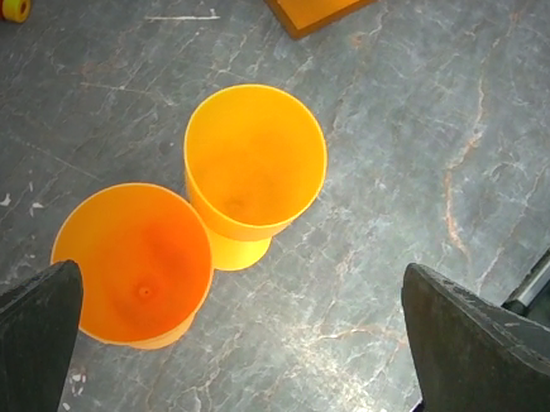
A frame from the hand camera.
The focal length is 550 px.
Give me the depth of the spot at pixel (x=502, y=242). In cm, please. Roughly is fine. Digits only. 50
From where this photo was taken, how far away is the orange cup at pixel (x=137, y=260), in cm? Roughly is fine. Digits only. 36
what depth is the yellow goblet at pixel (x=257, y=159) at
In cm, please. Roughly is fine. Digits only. 38
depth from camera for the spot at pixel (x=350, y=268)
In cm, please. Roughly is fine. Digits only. 47
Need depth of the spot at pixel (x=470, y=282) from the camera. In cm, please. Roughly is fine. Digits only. 48
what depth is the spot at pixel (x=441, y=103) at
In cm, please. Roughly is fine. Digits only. 53
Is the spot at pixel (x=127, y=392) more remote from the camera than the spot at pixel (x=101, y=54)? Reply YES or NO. NO
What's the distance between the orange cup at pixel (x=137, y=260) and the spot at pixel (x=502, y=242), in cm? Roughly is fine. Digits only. 33
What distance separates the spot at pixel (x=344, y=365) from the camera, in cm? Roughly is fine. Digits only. 44
